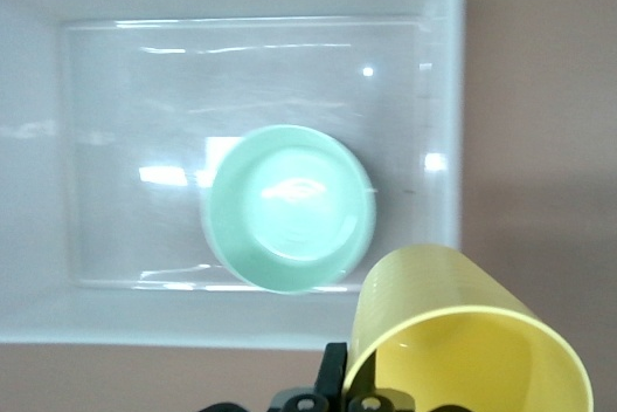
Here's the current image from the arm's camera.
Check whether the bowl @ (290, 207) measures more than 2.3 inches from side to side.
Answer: yep
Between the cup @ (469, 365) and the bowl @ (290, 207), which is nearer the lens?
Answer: The closer one is the cup.
